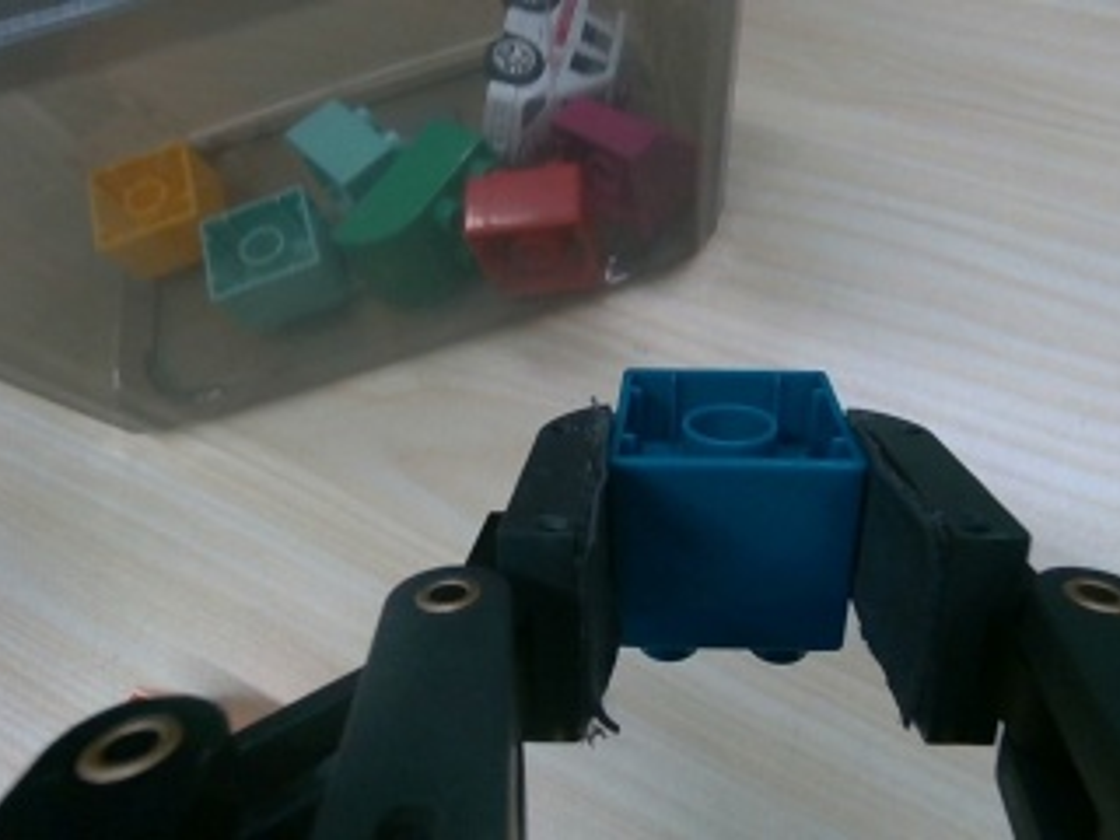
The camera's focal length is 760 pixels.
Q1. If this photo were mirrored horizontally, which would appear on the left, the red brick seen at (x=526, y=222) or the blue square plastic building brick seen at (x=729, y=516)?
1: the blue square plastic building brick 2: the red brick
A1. 1

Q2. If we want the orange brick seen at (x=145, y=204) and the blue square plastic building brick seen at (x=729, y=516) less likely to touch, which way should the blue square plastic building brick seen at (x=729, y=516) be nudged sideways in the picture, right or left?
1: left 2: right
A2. 2

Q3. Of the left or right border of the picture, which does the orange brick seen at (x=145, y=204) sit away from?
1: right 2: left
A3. 1

